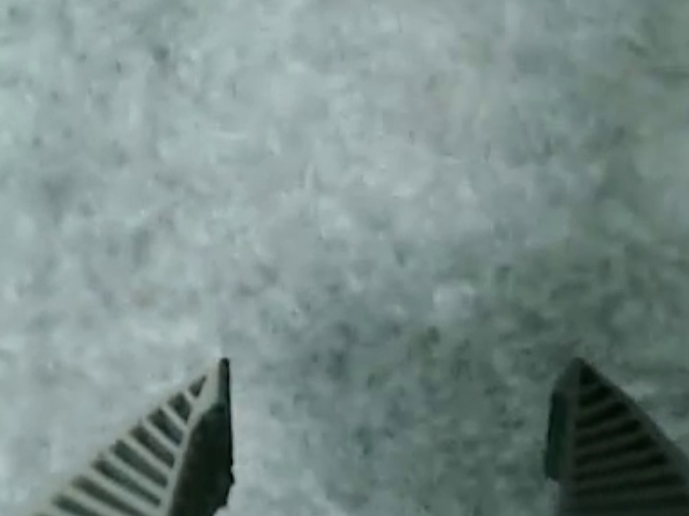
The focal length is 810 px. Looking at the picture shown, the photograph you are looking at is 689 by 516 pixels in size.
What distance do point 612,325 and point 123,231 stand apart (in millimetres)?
100

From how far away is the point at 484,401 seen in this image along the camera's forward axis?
0.160 metres

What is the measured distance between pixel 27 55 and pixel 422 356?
107mm

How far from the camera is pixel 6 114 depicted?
17.3 centimetres

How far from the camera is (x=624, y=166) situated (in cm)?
16.6

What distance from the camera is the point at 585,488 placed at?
9.6 cm

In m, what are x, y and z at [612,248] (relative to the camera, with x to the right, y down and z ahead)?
(0.053, -0.002, 0.163)

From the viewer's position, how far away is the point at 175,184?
169 millimetres

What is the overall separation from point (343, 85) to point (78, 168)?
0.059 meters

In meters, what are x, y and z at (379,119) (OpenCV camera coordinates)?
(0.007, -0.029, 0.169)

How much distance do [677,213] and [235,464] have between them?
0.100 metres

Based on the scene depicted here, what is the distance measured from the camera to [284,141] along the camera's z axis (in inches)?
6.66

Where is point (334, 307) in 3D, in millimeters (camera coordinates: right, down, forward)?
(-2, 10, 163)

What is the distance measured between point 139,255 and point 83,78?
41 mm

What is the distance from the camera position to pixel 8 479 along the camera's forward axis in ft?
0.527

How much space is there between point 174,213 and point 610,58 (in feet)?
0.314

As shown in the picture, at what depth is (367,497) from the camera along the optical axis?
0.517 feet

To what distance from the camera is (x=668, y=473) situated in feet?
0.324
